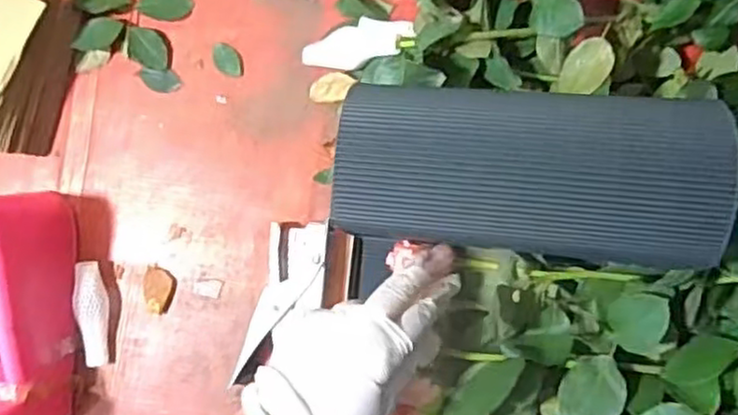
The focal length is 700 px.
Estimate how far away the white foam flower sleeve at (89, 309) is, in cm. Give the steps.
Opposite edges: (91, 261), (91, 369)
Real size ≈ 9.1 cm
Size in the image = 369 - 261 = 108 px
Depth = focal length * real size / size in the image = 700 * 9.1 / 108 = 59.0 cm
